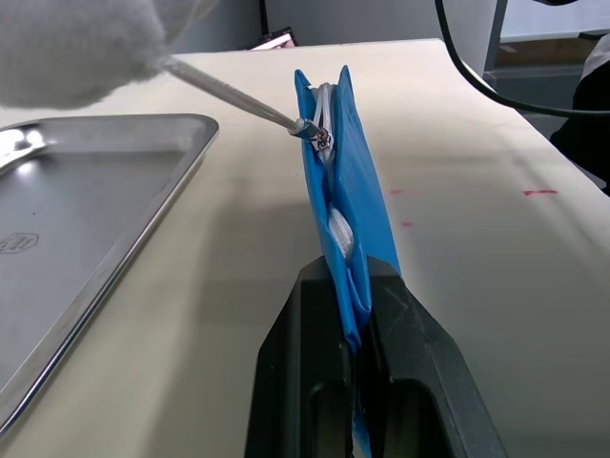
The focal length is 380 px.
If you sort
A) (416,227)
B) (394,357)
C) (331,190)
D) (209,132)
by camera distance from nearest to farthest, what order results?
(394,357) < (331,190) < (416,227) < (209,132)

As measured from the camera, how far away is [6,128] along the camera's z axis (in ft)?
1.000

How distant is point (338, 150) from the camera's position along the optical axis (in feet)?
0.327

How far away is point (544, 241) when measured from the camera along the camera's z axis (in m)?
0.198

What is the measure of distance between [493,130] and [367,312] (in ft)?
0.990

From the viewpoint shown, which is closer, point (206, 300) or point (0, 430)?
point (0, 430)

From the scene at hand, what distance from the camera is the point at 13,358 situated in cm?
15.9

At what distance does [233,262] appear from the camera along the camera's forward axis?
7.97 inches

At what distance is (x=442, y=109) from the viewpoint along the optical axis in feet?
1.173

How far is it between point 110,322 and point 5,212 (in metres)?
0.152

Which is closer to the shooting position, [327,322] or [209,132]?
[327,322]

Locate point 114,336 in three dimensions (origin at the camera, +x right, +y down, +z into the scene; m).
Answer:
(-0.087, 0.049, 0.169)

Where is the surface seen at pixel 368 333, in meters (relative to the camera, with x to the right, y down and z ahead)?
(0.011, 0.018, 0.064)

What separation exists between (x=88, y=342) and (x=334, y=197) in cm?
14.4

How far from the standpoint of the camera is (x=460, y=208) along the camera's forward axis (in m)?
0.229

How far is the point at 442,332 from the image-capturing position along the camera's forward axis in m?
0.064

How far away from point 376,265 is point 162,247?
6.82 inches

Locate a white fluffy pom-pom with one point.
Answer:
[76, 47]
